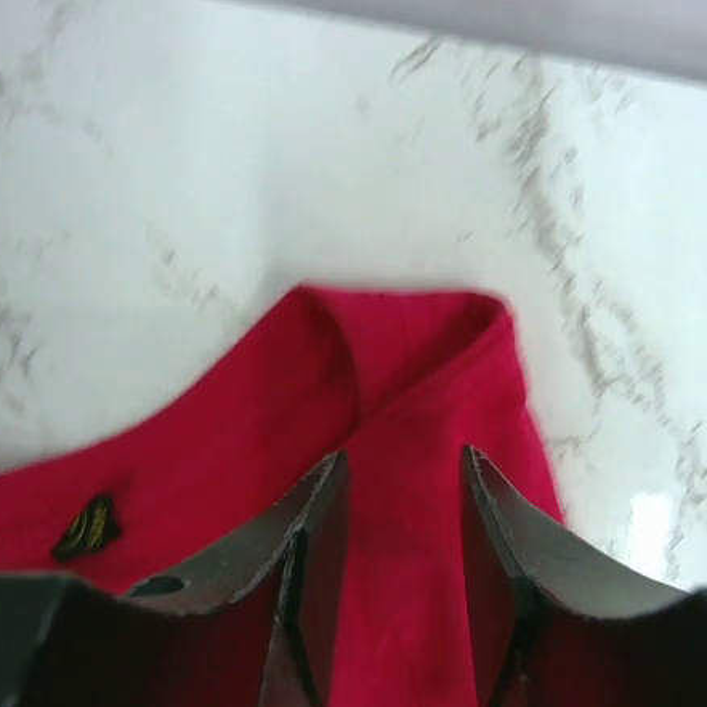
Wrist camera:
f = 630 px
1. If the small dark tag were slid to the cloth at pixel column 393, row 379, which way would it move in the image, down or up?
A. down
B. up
B
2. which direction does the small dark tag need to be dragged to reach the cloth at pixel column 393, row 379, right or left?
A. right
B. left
A
